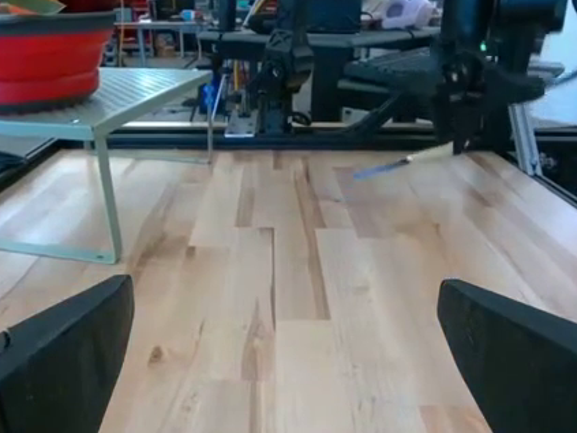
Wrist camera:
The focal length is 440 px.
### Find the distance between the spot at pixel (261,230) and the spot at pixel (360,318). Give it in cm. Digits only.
17.2

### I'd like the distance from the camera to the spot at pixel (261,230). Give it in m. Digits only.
0.525

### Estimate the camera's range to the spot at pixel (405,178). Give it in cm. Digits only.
65.8

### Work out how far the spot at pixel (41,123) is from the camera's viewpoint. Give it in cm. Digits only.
37.4

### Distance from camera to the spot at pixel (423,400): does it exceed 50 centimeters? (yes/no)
No

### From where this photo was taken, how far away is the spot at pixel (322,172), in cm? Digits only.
65.9

